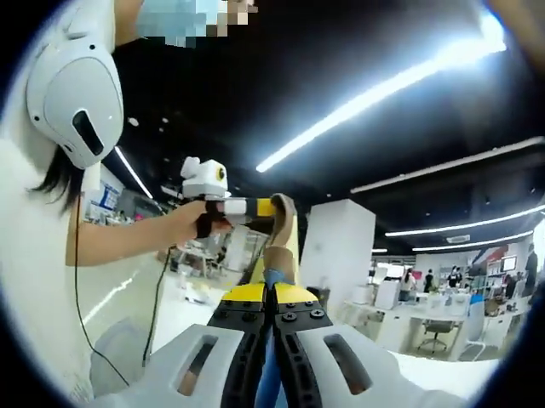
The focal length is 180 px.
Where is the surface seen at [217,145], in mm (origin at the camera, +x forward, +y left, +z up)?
(3018, 938, 1034)

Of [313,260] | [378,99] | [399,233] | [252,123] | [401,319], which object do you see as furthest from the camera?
[399,233]

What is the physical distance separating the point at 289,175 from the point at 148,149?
3.371m

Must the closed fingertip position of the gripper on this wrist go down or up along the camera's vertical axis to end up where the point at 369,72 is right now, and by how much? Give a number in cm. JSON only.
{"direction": "up", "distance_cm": 135.0}

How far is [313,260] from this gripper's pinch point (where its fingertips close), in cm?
342.0

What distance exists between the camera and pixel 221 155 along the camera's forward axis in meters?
3.283

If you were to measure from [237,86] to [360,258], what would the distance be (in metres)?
3.501

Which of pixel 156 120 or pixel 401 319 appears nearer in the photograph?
pixel 401 319

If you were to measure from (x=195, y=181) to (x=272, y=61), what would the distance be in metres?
1.833

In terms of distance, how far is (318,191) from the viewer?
11.808 ft

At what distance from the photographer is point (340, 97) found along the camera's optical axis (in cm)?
163.5

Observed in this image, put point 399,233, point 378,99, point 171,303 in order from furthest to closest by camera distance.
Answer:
point 399,233, point 378,99, point 171,303

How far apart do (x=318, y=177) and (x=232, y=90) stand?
2074 mm

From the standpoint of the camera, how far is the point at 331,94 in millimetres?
1644

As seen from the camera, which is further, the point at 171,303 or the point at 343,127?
the point at 343,127

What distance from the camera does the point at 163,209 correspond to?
6930mm

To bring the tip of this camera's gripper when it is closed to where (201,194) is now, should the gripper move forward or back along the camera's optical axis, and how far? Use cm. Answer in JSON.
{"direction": "forward", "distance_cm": 15.4}

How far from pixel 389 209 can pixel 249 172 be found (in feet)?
10.253

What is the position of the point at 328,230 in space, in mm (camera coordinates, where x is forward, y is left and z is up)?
(3294, -1111, -523)

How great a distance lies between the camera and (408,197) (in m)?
2.688

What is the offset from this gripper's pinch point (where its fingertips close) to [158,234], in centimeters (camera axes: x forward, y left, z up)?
(11.7, 18.8, 0.6)

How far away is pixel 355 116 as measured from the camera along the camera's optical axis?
70.41 inches

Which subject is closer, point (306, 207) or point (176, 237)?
point (176, 237)

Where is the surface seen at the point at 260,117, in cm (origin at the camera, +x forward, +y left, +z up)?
(224.8, 13.4, 116.4)

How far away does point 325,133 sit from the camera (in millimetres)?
2197

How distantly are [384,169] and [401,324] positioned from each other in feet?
7.512

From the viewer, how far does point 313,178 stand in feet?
10.684
